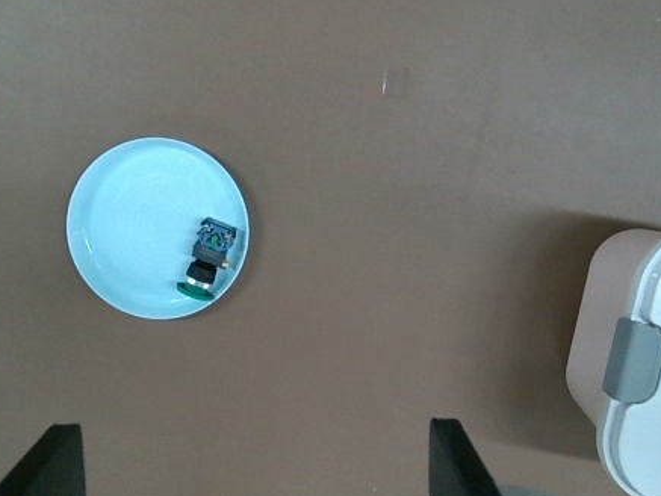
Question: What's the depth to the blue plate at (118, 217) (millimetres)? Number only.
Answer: 591

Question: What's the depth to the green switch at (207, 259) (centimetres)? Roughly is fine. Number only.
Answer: 58

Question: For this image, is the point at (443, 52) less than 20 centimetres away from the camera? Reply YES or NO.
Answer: NO

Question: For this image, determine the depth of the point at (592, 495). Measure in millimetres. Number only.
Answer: 662

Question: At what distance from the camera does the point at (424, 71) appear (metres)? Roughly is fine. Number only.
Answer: 0.58

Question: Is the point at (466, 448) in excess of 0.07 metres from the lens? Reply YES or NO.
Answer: YES

